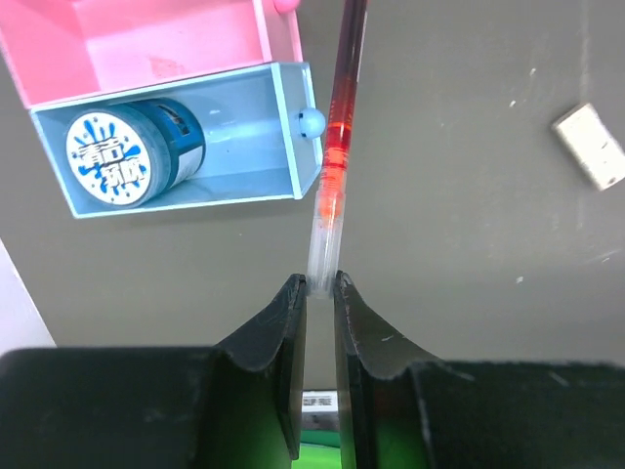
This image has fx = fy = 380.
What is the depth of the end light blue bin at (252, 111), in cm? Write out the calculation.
Real size ~ 17.8 cm
Opposite edges: (56, 173), (321, 124)
Apparent size = sqrt((321 - 56)**2 + (173 - 124)**2) = 269 px
Distance = focal length * real size / apparent size = 380 * 17.8 / 269 = 25.1 cm
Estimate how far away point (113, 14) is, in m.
0.271
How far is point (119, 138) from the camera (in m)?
0.227
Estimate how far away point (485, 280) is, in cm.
29.5
